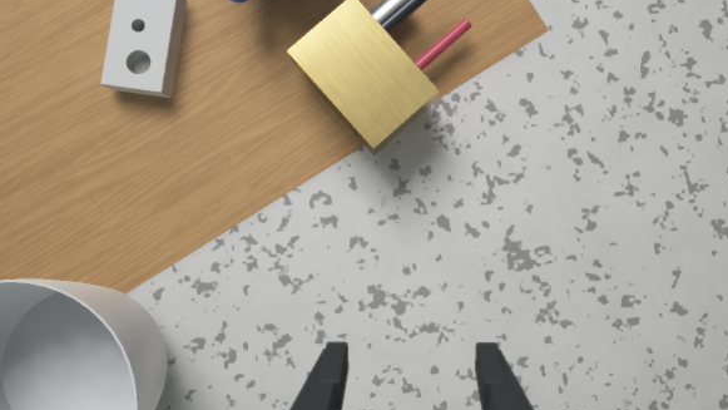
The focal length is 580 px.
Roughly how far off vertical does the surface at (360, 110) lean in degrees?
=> around 90 degrees
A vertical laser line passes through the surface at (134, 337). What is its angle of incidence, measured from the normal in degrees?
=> around 82 degrees
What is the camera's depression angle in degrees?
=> around 89 degrees
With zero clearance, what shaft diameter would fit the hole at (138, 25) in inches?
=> around 0.4 in
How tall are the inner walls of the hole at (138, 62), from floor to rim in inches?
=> around 0.5 in
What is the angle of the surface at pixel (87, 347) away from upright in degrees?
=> around 90 degrees
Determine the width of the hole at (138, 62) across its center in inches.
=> around 0.6 in
